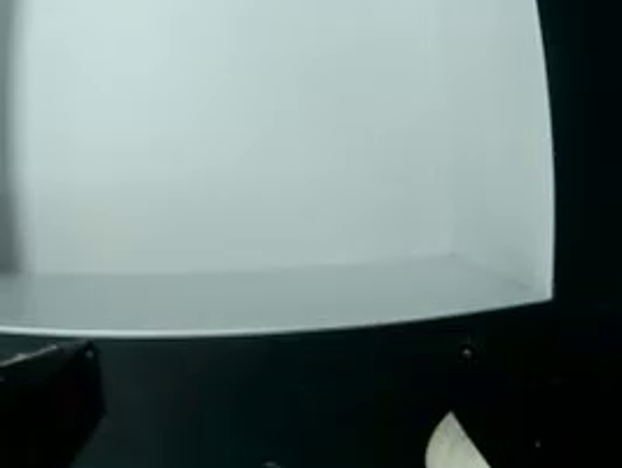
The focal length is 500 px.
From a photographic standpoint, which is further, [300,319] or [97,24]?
[97,24]

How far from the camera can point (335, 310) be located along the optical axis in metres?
0.234

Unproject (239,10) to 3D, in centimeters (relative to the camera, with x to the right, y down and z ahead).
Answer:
(-5.0, -15.9, 32.5)

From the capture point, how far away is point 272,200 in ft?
1.127

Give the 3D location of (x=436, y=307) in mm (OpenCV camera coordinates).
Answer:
(58, 35, 223)

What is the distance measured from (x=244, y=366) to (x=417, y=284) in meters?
0.153

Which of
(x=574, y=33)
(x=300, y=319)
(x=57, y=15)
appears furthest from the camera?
(x=574, y=33)

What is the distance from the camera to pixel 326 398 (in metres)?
0.364

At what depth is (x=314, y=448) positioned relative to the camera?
369mm

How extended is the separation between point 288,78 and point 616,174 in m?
0.286

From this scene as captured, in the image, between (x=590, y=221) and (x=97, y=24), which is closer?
(x=97, y=24)

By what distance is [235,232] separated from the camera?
13.55 inches

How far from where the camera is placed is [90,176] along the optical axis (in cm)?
33.1

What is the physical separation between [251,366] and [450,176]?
201 mm

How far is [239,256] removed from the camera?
0.346 m

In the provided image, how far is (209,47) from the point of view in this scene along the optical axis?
0.327 m

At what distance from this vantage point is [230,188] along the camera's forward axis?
34.0cm

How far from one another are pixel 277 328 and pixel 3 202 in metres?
0.257

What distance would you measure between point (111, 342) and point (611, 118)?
0.444m

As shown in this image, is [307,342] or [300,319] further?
[307,342]

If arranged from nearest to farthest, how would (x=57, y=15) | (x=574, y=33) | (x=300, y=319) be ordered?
(x=300, y=319) → (x=57, y=15) → (x=574, y=33)

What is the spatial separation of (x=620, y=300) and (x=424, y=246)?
202mm

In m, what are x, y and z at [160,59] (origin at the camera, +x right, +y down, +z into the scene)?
(-0.107, -0.123, 0.325)
